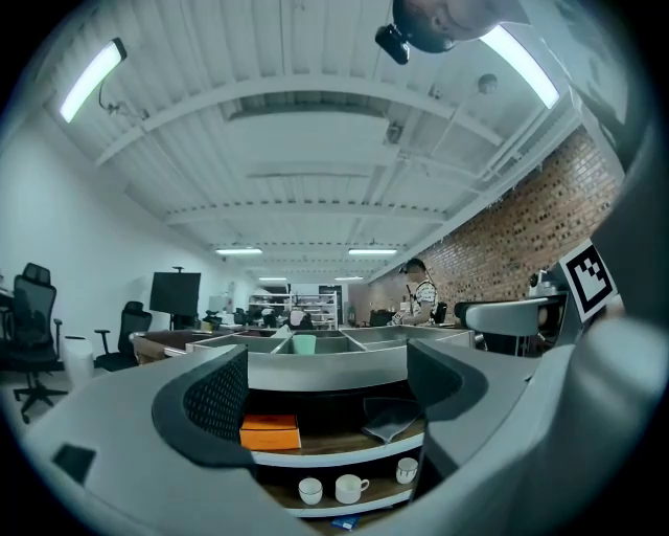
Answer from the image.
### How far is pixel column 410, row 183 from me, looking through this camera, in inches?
Roughly 85 inches.

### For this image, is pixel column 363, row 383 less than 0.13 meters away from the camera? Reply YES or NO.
NO.

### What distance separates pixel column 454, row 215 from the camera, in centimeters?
It's about 259 centimeters away.

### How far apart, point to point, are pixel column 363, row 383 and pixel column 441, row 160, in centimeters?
Approximately 231 centimeters.

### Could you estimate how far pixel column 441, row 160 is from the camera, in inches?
58 inches, roughly.

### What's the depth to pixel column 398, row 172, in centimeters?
194 centimeters or so.

